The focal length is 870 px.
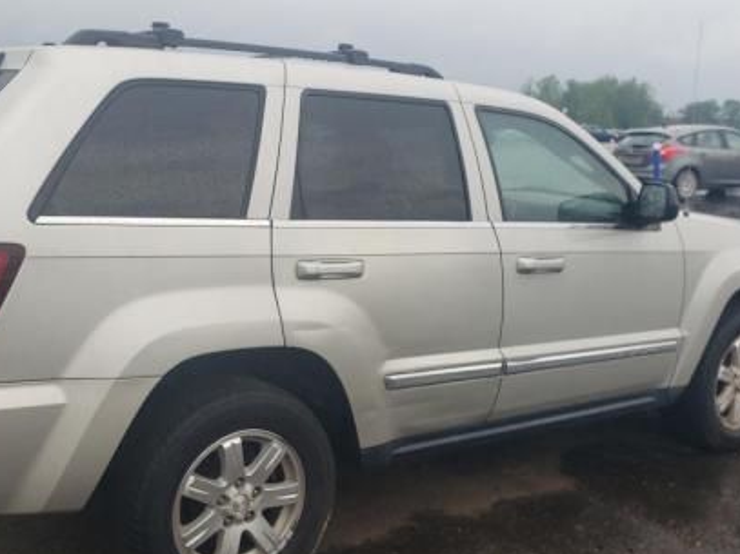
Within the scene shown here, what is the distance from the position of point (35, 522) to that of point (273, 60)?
209cm

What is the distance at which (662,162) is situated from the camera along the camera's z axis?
61.4 ft

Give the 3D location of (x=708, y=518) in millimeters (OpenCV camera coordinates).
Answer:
(1462, 1052, 3867)

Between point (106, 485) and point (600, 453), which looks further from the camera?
point (600, 453)

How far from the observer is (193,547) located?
2.79 m

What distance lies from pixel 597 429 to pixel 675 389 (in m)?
0.73

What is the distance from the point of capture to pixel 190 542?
9.10 feet

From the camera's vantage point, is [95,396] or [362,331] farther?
[362,331]

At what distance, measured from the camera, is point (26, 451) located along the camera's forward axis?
8.01 feet

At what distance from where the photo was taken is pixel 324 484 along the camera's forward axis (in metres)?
3.05

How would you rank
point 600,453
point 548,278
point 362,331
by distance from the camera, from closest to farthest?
point 362,331 → point 548,278 → point 600,453

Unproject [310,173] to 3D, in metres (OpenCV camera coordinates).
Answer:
(-0.21, -0.36, 3.06)

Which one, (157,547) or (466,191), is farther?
(466,191)

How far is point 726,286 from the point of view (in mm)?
4375

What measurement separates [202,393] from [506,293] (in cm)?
134

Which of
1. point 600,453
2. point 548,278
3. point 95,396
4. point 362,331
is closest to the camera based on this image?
point 95,396

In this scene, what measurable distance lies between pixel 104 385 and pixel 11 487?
1.33 feet

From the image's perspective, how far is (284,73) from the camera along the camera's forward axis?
3103 millimetres

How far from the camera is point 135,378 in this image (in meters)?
2.56

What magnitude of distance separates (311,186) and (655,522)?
211 centimetres

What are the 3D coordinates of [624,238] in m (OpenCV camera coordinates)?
(1.12, -0.17, 3.97)

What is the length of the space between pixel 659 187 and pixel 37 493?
290cm

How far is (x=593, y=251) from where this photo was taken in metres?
3.83
